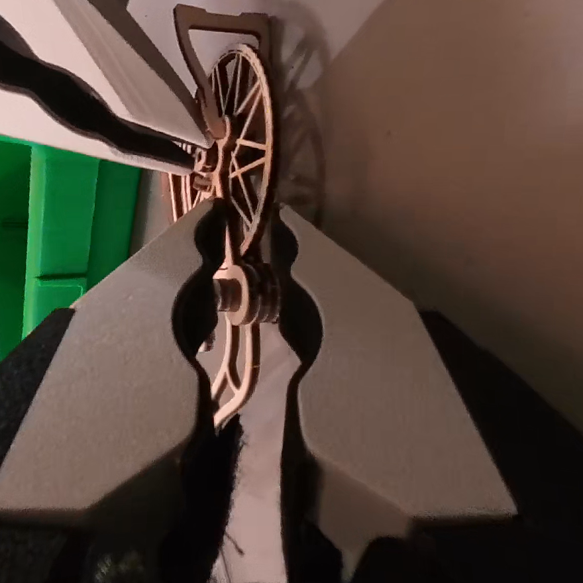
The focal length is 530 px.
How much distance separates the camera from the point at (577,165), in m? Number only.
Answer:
0.090
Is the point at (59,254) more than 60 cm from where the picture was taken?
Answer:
no
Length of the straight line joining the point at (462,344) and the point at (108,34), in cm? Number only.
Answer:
11.1
